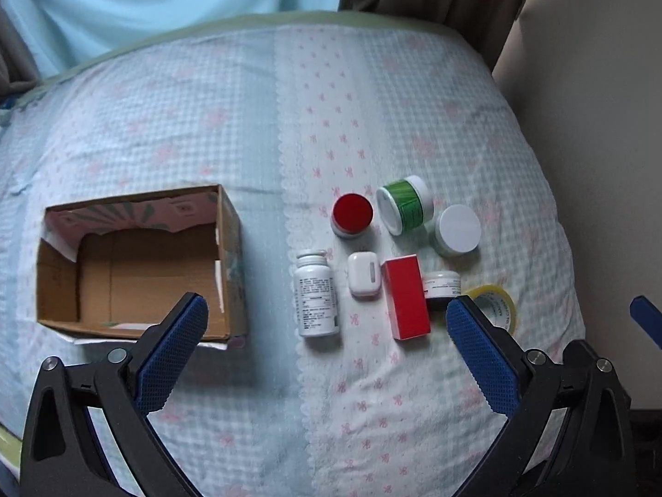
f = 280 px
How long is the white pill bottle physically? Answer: close to 103 mm
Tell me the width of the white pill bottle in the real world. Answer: 46 mm, roughly.
